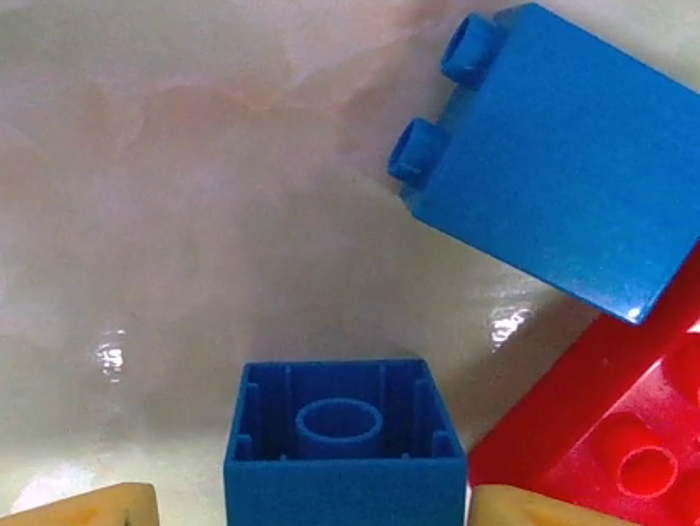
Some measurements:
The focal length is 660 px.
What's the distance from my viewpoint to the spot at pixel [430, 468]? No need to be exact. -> Approximately 8 centimeters.
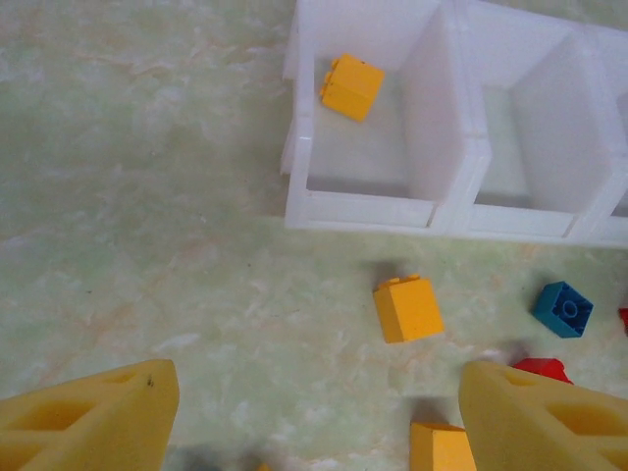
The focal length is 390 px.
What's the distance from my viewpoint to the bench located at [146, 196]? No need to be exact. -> Approximately 28 centimeters.
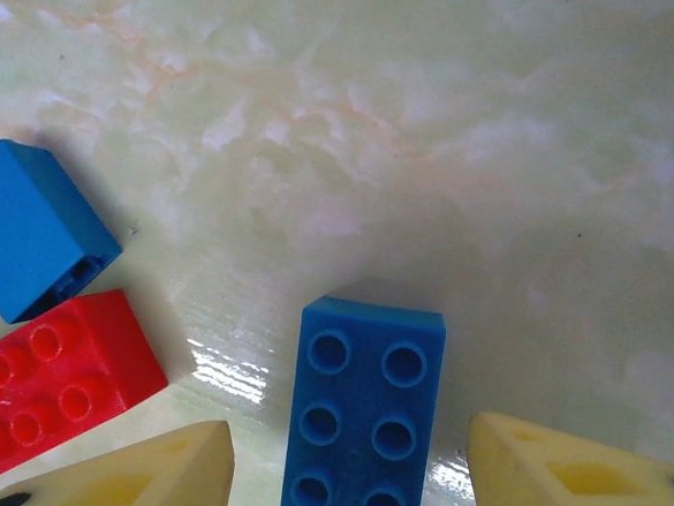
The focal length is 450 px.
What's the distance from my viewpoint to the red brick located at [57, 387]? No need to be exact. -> Approximately 11 centimeters.
